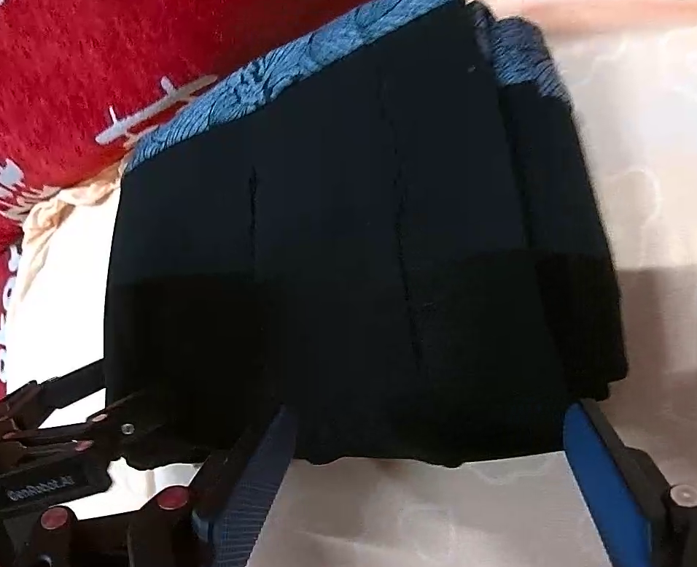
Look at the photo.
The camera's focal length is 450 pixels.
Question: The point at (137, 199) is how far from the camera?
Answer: Maybe 27.2 centimeters.

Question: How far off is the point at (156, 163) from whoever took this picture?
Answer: 26.9 centimeters, roughly.

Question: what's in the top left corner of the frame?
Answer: red fuzzy fabric with pale markings

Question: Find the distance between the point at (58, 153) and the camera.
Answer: Its depth is about 38.6 centimeters.

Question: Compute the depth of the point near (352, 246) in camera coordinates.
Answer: It's roughly 18.0 centimeters from the lens.

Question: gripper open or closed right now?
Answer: It's open, with the two fingers spread well apart.

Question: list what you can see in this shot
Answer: folded black cloth with blue patterned edge, red fabric, pale peach sheet, gripper fingers

